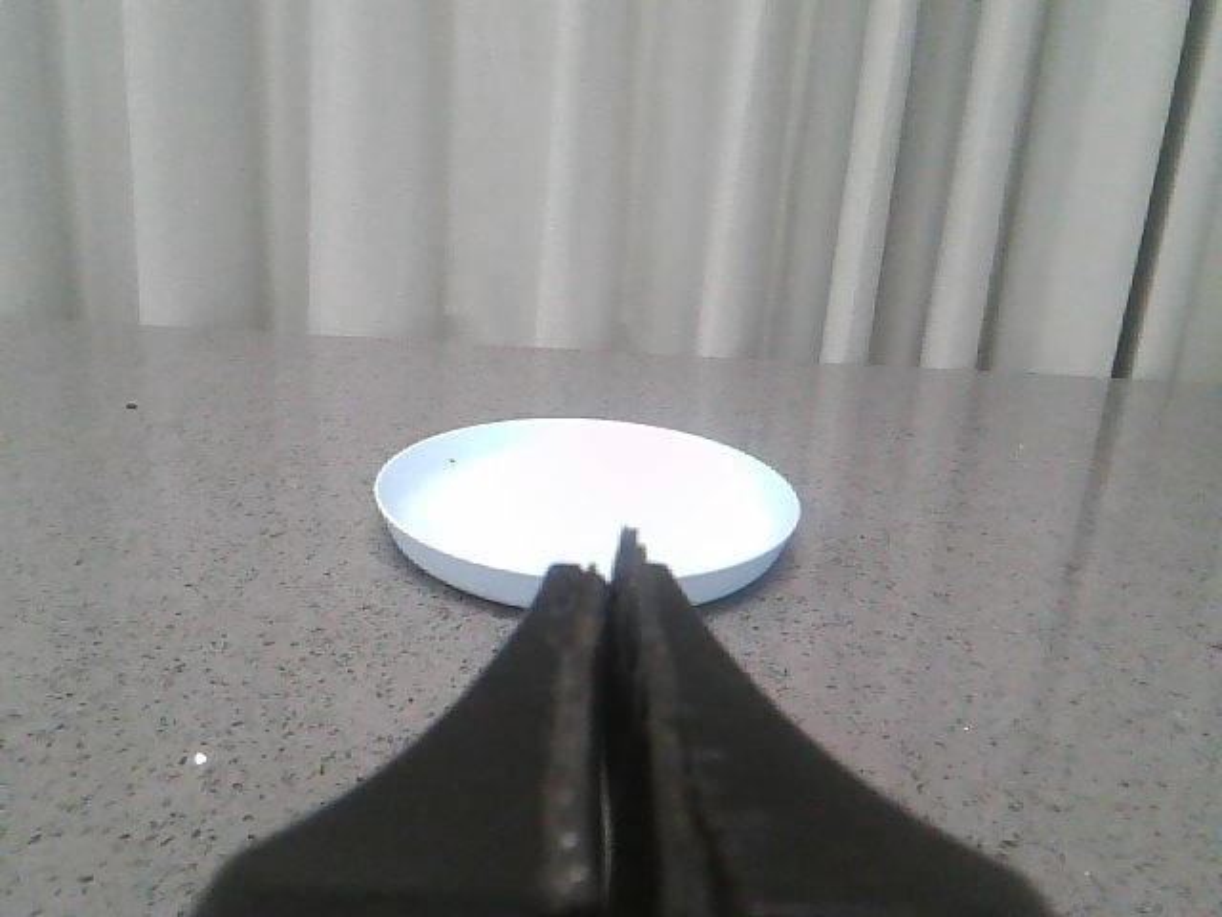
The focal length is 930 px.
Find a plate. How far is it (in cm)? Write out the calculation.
Location: (489, 505)
Opposite edges: (385, 515), (799, 507)
Span in pixels = sqrt((799 - 385)^2 + (515 - 507)^2) = 414 px
Physical span ≈ 17.6 cm
Depth = focal length * physical span / span in pixels = 930 * 17.6 / 414 = 39.5 cm
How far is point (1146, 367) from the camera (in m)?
0.788
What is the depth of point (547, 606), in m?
0.106
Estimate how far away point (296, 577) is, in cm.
35.6
